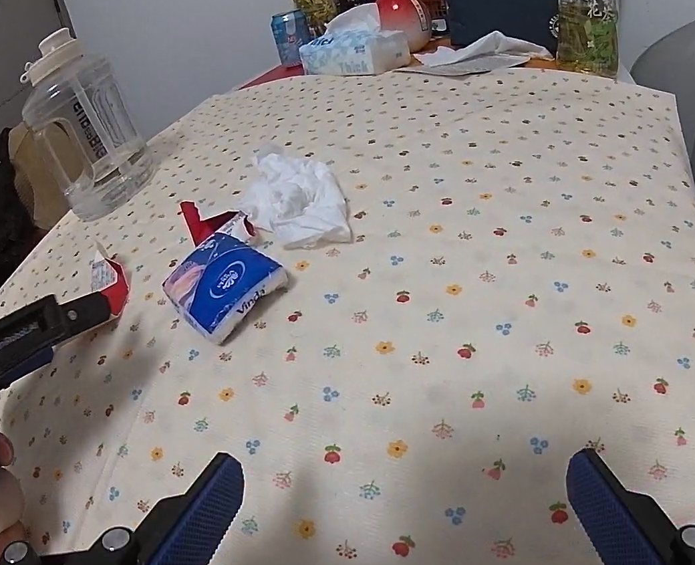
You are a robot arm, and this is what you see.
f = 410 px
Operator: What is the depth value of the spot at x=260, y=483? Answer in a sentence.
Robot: Looking through the camera, the spot at x=260, y=483 is about 151 millimeters away.
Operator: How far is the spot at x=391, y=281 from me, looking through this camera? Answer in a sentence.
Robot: Seen from the camera, the spot at x=391, y=281 lies at a depth of 217 millimeters.
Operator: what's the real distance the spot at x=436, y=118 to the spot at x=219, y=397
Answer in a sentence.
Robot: The segment joining the spot at x=436, y=118 and the spot at x=219, y=397 has a length of 313 millimeters.
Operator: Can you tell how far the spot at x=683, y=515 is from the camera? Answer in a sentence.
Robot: From the viewpoint of this photo, the spot at x=683, y=515 is 94 millimeters away.
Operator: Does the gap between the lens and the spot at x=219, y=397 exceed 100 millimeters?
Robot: Yes.
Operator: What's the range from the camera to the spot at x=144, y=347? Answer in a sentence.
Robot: Looking through the camera, the spot at x=144, y=347 is about 229 millimeters away.
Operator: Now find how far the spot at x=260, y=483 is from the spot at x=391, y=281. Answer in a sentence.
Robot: The distance separating the spot at x=391, y=281 and the spot at x=260, y=483 is roughly 120 millimeters.
